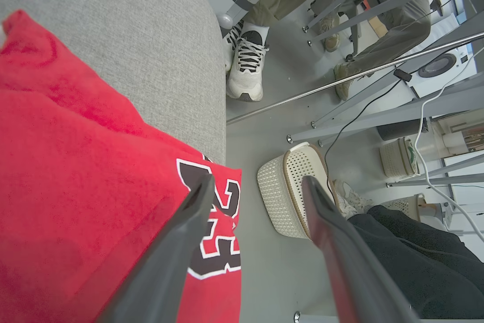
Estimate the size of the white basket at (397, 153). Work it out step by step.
True size ≈ 27.4 cm
Edges: (394, 141), (403, 177)
Size in the image = √((403 − 394)² + (177 − 141)²) = 37 px
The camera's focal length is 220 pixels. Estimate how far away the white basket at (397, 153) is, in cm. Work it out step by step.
Distance = focal length × true size / size in the image = 220 × 27.4 / 37 = 162.9 cm
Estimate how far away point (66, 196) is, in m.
0.102
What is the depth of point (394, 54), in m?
1.251
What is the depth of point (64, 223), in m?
0.100
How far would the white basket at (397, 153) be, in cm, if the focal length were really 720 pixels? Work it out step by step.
Distance = focal length × true size / size in the image = 720 × 27.4 / 37 = 533.2 cm
